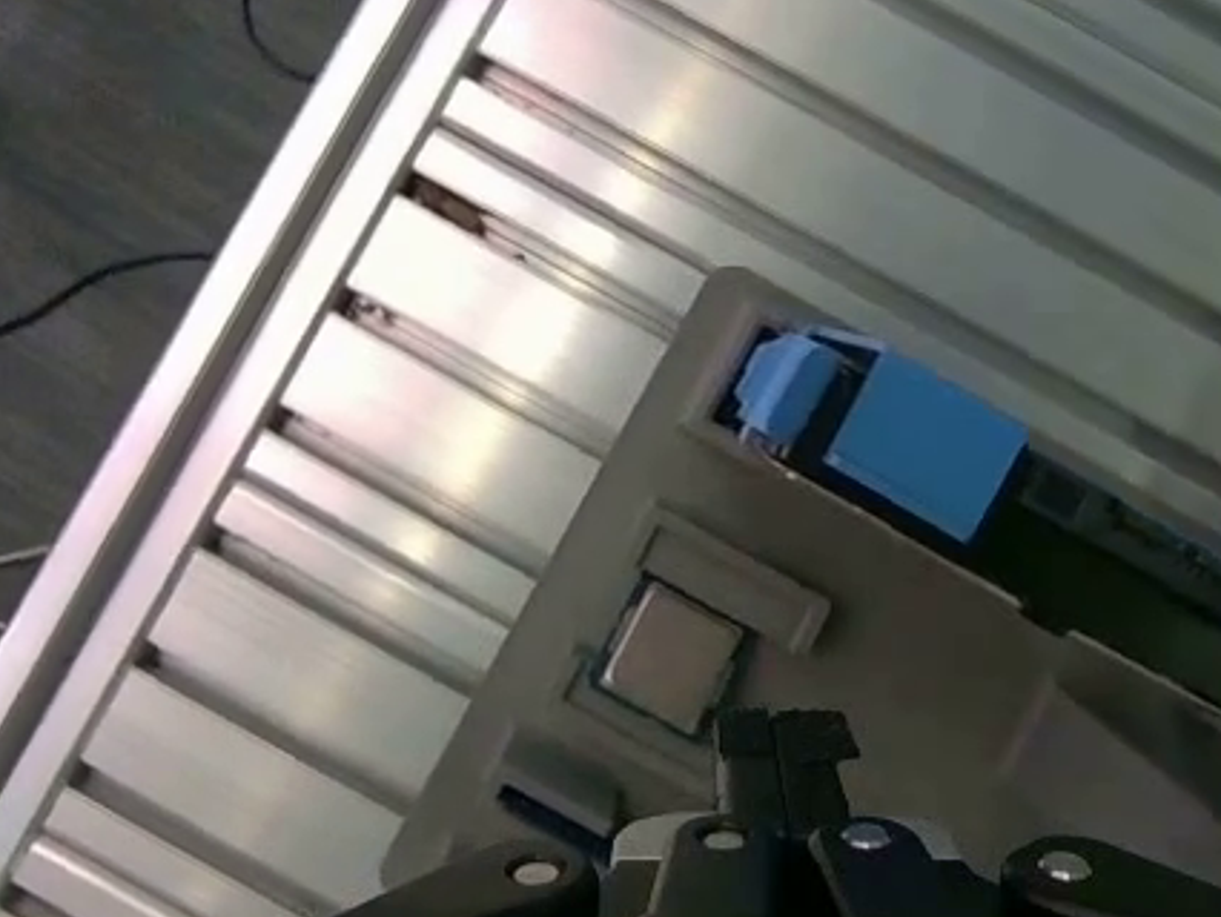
Input: How wide does the square silver processor chip near column 672, row 649 measure?
Output: 0.033m
Input: How far from the camera would you say the square silver processor chip near column 672, row 649 is?
Output: 0.318m
